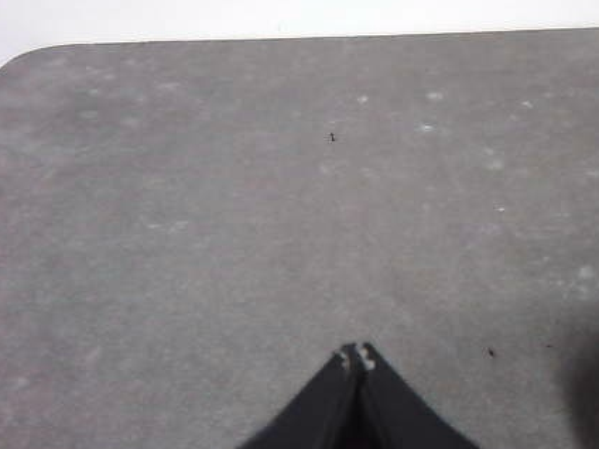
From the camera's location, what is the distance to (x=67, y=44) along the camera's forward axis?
78.9 centimetres

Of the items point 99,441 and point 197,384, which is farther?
point 197,384

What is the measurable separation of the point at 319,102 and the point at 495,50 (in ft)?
0.774

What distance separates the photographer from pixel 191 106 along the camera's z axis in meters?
0.598

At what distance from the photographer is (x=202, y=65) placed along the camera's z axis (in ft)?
2.305

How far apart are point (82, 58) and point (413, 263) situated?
53.0 cm

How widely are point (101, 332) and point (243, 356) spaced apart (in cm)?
7.7

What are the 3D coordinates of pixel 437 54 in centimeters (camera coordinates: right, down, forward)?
(15.1, -18.7, 69.6)

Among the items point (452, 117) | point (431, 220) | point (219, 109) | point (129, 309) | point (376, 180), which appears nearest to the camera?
point (129, 309)

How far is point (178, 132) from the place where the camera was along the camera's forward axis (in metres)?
0.550

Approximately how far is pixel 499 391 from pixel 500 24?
59.7cm

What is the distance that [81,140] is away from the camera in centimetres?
54.3

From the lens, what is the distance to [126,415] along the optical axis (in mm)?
284

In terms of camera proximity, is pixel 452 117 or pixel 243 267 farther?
pixel 452 117

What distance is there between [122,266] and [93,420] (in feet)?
0.383

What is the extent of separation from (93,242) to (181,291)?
0.083 metres

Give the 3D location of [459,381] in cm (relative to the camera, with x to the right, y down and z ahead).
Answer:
(7.2, 7.1, 28.4)

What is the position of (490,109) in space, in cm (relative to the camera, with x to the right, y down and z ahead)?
(16.8, -10.1, 55.3)

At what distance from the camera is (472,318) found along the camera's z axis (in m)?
0.321

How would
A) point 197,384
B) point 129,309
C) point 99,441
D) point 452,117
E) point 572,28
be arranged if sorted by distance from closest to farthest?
1. point 99,441
2. point 197,384
3. point 129,309
4. point 452,117
5. point 572,28

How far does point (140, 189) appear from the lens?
0.463 meters

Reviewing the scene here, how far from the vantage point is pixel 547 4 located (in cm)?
74.7

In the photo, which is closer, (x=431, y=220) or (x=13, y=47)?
(x=431, y=220)
